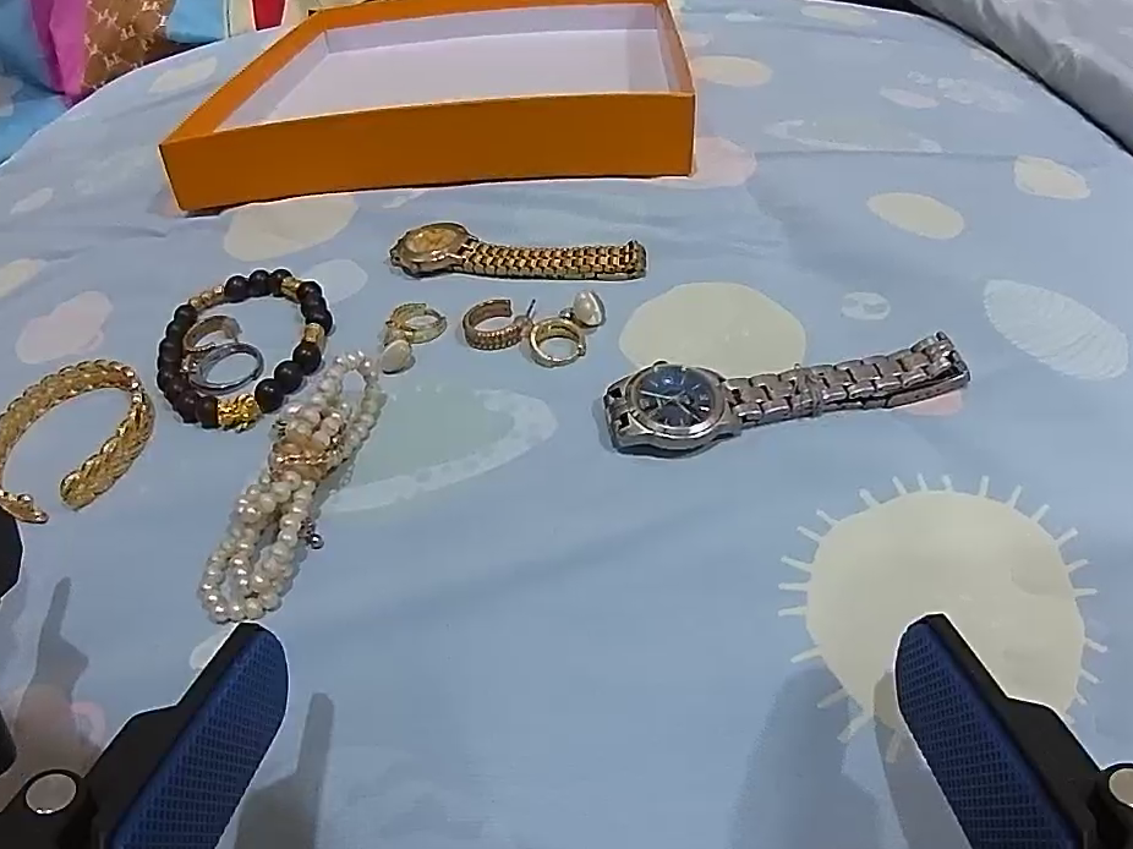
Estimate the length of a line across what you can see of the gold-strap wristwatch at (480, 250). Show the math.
Real span ≈ 7.9 cm
Opposite edges: (392, 249), (645, 254)
Span in pixels = √((645 − 392)² + (254 − 249)²) = 253 px
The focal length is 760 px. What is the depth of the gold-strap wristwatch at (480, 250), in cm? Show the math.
Depth = focal length × real span / span in pixels = 760 × 7.9 / 253 = 23.7 cm
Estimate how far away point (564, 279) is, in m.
0.219
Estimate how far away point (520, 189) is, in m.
0.260
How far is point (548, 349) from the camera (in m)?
0.197
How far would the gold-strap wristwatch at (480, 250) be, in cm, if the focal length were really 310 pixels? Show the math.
Depth = focal length × real span / span in pixels = 310 × 7.9 / 253 = 9.7 cm
